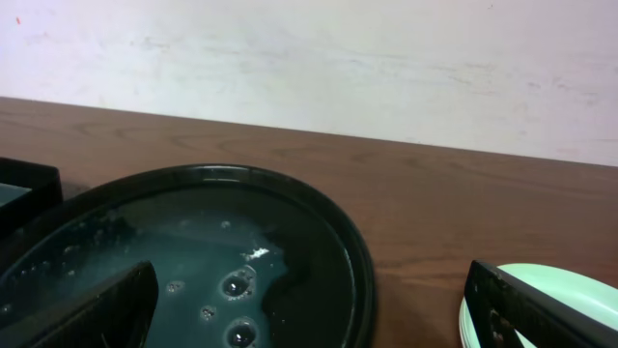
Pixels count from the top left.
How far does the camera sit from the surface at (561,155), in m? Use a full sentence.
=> The camera sees the surface at (561,155) at a depth of 0.557 m.
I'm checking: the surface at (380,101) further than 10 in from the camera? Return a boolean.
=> true
